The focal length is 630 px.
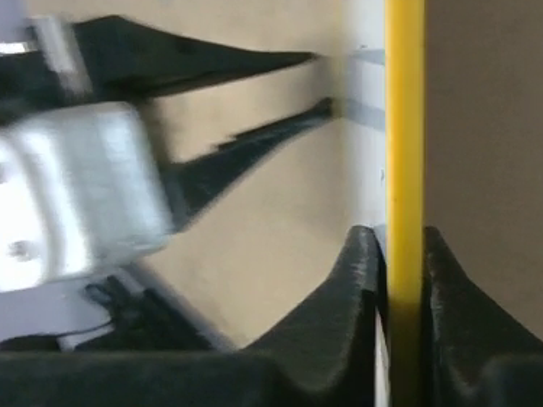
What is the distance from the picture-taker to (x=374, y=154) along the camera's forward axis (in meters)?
0.294

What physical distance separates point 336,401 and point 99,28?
20.0cm

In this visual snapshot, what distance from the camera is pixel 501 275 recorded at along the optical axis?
246mm

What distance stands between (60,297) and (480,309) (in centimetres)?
85.1

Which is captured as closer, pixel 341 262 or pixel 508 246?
pixel 341 262

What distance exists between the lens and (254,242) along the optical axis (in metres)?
0.421

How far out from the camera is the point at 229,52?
0.268 m

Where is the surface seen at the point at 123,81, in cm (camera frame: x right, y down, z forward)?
(-4.8, -4.1, 22.6)

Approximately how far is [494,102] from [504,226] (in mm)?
50

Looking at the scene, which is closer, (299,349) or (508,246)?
(299,349)

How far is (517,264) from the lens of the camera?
0.780 ft

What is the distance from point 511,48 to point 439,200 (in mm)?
77

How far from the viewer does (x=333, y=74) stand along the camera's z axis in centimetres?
30.4

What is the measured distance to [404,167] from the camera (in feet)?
0.303

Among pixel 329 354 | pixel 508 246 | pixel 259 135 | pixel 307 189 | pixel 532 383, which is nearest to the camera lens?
pixel 532 383

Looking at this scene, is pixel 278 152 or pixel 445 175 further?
pixel 278 152

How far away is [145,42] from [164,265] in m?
0.353

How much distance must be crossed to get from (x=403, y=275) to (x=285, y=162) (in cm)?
26.8

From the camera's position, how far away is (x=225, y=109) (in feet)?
1.329

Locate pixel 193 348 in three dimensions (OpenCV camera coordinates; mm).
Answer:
(-59, 115, 534)

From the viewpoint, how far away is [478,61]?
22.8 cm

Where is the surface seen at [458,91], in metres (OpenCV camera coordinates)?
(0.074, -0.044, 0.241)

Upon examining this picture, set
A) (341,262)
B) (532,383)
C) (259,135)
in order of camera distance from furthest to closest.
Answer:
(259,135)
(341,262)
(532,383)
